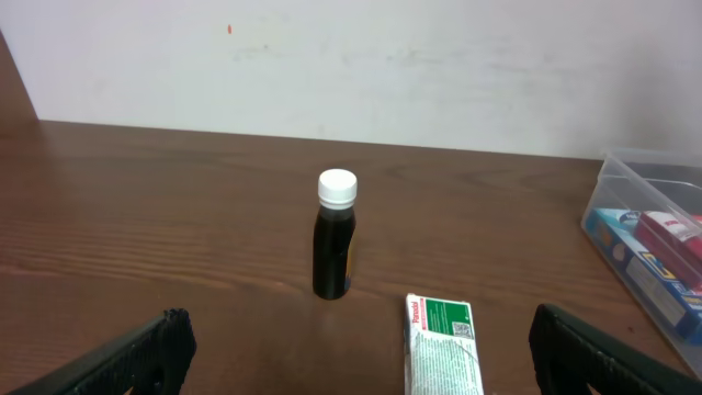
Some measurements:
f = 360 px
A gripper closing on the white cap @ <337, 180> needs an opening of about 3 centimeters.
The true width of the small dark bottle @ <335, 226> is 3 centimeters.
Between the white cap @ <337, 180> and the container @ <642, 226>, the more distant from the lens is the container.
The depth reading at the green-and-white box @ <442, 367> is 23 centimeters.
